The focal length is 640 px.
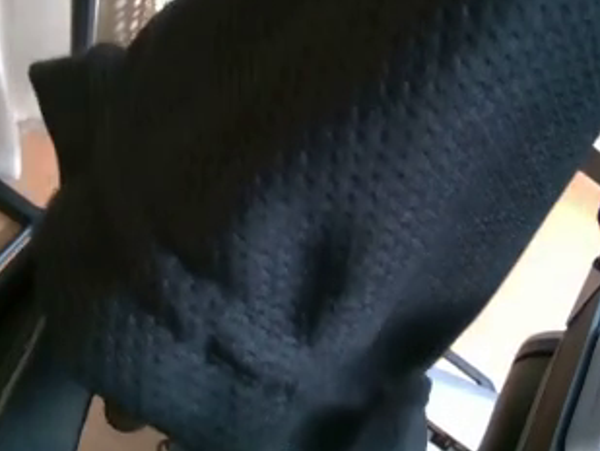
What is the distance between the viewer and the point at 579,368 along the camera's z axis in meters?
0.408

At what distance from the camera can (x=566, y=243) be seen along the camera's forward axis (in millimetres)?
1595

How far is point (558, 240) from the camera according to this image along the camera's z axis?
5.225 ft

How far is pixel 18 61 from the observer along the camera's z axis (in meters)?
0.998
